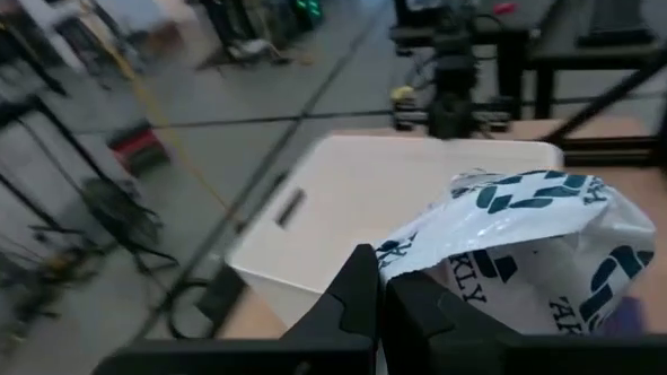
I want to know how far the spot at (344,200) is from the packet at (410,260). Roughly is fine. around 0.6 metres
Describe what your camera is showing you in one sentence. A dark gripper is at a crinkled, printed plastic packet in front of a white box, with cables, black frames and a grey floor blurred in the background.
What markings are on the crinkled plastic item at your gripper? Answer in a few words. Dark blue-green lettering and slanted shapes
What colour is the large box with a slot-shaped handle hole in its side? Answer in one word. White
How far does the camera sit from pixel (154,177)? Roughly is fine. around 2.9 metres
